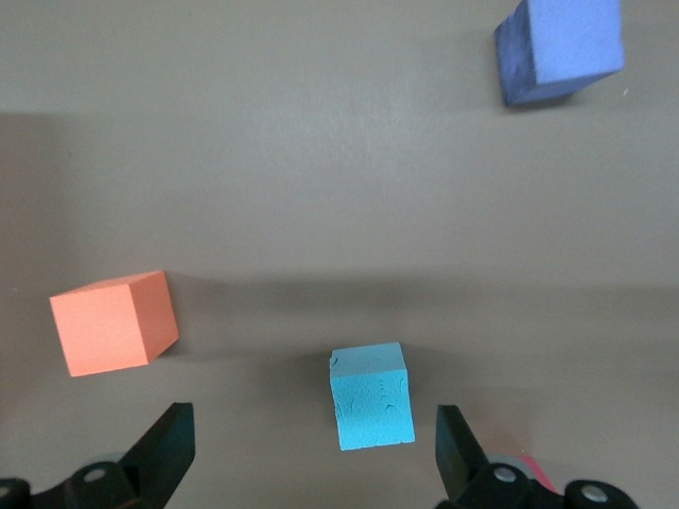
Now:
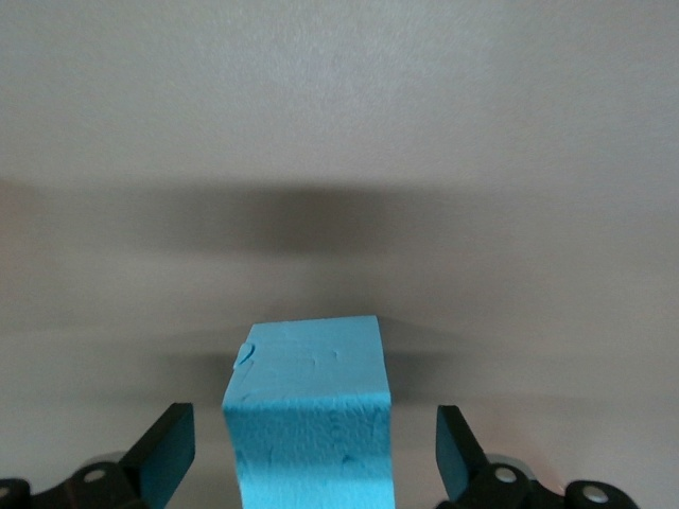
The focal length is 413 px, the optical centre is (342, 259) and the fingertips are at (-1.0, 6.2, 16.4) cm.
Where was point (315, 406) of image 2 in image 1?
[372, 377]
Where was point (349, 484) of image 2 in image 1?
[390, 420]
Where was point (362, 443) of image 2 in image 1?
[395, 397]
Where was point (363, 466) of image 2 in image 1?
[396, 409]
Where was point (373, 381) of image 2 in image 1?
[399, 366]
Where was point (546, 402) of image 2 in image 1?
[504, 391]
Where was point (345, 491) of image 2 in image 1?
[388, 425]
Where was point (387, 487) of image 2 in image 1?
[409, 422]
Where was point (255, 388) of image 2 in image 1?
[343, 372]
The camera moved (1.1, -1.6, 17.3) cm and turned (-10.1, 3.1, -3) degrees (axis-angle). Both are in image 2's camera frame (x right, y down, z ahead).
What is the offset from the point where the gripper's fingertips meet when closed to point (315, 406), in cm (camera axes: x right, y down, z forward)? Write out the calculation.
Same point in image 1: (372, 377)
Lens distortion: small
With the camera's turn undone = (372, 377) rotated by (10.1, -3.1, 3) degrees = (345, 302)
Shift in y = 302 - 406 = -104 px
Pixels from centre = 302 - 259 = 43 px
Depth = (focal length * move down - pixels from centre * move ahead) / shift = (413 * (-1.6) - 43 * 17.3) / (-104) = (-660.8 - 743.9) / (-104) = -1404.7 / (-104) = 13.5 cm
Right of the camera = (x - centre x) * depth / focal length = (315 - 342) * 13.5 / 413 = -0.9 cm
Down from the camera = (y - centre y) * depth / focal length = (406 - 259) * 13.5 / 413 = 4.8 cm
Offset = (right, down, depth) - fingertips = (-0.9, 4.8, 13.5) - (-1.0, 6.2, 16.4) = (0.1, -1.4, -2.9) cm
Would closing now pinch that exact spot? maybe
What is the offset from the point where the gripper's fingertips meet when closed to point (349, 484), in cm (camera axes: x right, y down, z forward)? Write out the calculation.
Same point in image 1: (390, 420)
Lens distortion: small
With the camera's turn undone = (390, 420) rotated by (10.1, -3.1, 3) degrees = (359, 342)
Shift in y = 342 - 484 = -142 px
Pixels from centre = 342 - 259 = 83 px
Depth = (focal length * move down - pixels from centre * move ahead) / shift = (413 * (-1.6) - 83 * 17.3) / (-142) = (-660.8 - 1435.9) / (-142) = -2096.7 / (-142) = 14.8 cm
Right of the camera = (x - centre x) * depth / focal length = (349 - 342) * 14.8 / 413 = 0.3 cm
Down from the camera = (y - centre y) * depth / focal length = (484 - 259) * 14.8 / 413 = 8.1 cm
Offset = (right, down, depth) - fingertips = (0.3, 8.1, 14.8) - (-1.0, 6.2, 16.4) = (1.3, 1.9, -1.6) cm
Would closing now pinch that exact spot? no
